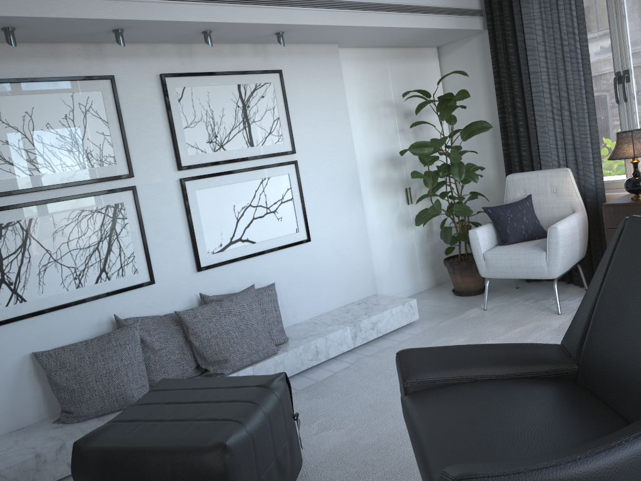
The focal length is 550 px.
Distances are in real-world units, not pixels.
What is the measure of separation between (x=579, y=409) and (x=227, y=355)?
1.74 m

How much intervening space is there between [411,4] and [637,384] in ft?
9.49

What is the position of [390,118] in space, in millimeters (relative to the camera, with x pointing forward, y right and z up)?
(4177, 526, 754)

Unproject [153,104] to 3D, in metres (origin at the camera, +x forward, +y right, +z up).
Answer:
(2.95, -0.89, 0.61)

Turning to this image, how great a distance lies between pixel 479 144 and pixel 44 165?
3136 mm

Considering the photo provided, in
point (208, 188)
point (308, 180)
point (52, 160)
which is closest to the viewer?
point (52, 160)

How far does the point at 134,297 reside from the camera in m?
2.86

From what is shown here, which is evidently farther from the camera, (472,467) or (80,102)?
(80,102)

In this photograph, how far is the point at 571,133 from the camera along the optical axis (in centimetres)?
364

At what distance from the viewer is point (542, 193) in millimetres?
3736

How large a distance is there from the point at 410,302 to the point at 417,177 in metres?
0.81

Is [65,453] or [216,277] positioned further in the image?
[216,277]

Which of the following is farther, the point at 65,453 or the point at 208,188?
the point at 208,188

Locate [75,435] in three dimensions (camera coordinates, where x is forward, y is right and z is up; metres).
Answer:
(2.35, -1.04, -0.92)

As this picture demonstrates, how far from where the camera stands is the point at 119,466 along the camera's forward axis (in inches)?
65.7

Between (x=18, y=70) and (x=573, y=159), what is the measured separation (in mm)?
3265

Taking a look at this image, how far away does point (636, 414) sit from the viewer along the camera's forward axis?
137cm

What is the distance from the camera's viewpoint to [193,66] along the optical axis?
10.2 ft

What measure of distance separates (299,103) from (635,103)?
6.89 feet

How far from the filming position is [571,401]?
1.53 meters

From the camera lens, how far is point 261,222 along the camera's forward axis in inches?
131

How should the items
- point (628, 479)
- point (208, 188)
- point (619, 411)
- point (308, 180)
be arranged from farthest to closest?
point (308, 180) > point (208, 188) > point (619, 411) > point (628, 479)

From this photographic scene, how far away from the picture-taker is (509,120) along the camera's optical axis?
397 centimetres
